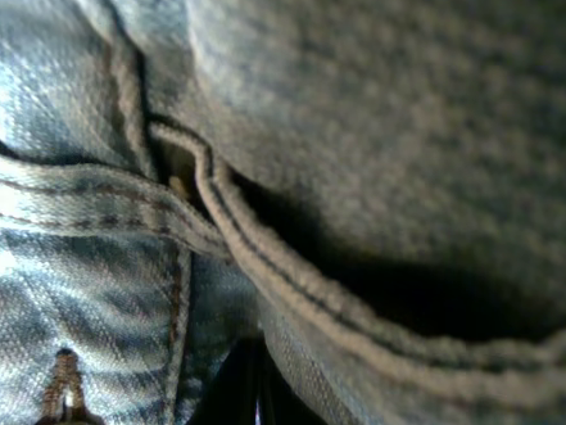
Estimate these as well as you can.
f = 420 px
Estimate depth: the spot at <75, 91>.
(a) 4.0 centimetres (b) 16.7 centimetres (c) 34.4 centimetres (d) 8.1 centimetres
d
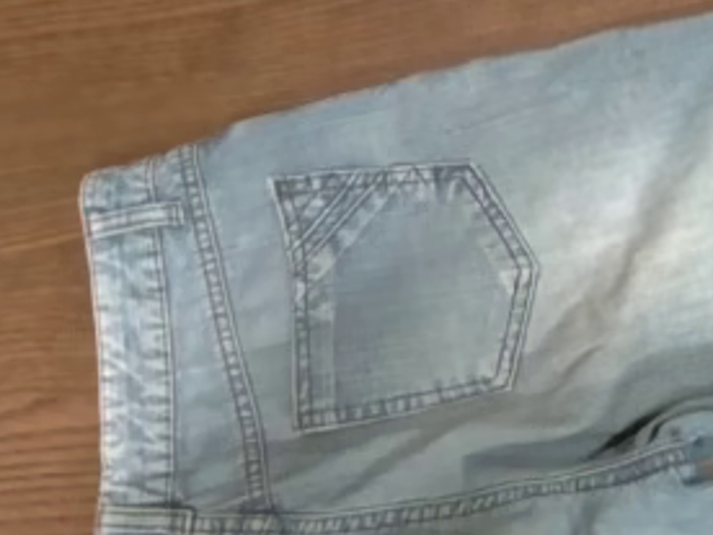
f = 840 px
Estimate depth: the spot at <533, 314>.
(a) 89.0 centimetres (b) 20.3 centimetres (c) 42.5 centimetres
c
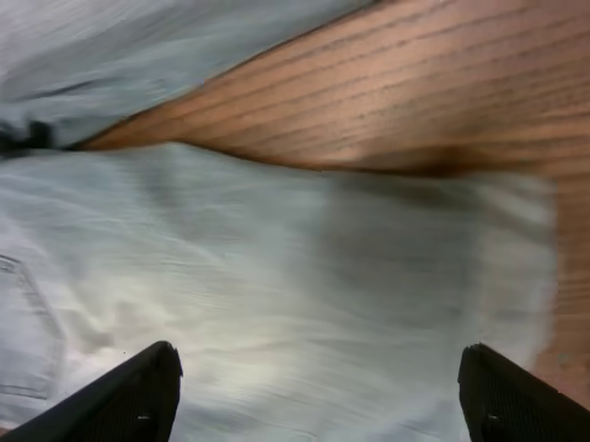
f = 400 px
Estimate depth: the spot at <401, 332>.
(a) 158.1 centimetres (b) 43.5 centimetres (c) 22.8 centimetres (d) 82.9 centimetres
c
